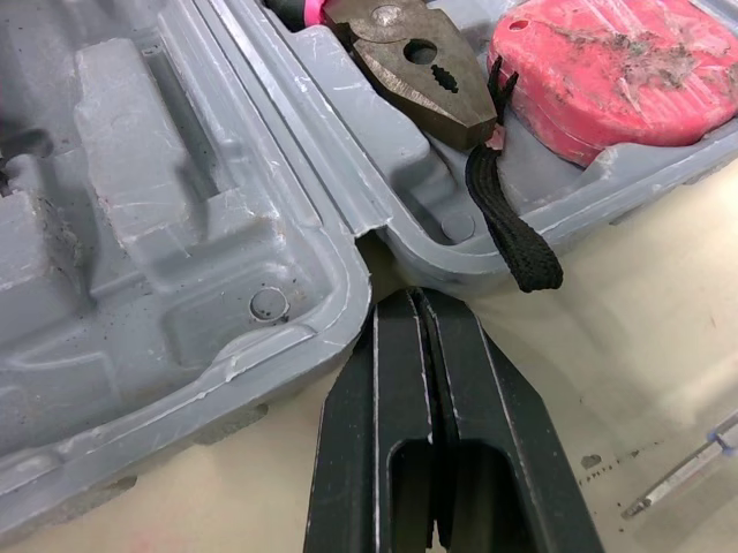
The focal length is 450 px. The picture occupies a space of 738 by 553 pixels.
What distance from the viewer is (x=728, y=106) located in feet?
0.338

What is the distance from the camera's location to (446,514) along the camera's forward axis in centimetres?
6.2

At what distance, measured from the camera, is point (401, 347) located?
0.076 meters

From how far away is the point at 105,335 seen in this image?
89 millimetres

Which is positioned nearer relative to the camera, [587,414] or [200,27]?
[587,414]

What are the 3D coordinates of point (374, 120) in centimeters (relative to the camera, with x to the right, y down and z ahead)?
(0.1, -3.5, 10.3)

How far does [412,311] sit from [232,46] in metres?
0.080

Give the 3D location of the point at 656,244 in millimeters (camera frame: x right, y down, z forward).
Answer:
(67, -7, 104)

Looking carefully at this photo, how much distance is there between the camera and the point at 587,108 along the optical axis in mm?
101

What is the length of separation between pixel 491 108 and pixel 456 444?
77 mm

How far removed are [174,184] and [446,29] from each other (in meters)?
0.079

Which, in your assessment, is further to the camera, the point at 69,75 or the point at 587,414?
the point at 69,75

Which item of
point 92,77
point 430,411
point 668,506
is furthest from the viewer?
point 92,77

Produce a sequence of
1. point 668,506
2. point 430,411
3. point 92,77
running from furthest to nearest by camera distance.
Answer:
point 92,77
point 668,506
point 430,411

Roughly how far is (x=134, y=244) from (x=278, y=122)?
0.040 metres

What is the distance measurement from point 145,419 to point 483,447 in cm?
5.1

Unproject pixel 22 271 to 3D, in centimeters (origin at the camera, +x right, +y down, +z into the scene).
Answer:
(-6.5, 0.0, 8.4)

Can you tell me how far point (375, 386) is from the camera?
6.8 cm

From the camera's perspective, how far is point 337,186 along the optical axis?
0.092 meters

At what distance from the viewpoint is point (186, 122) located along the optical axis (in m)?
0.111

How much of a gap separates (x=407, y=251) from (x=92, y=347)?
0.065 meters

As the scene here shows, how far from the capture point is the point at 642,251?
0.103 metres

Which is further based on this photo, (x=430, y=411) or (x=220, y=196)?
(x=220, y=196)
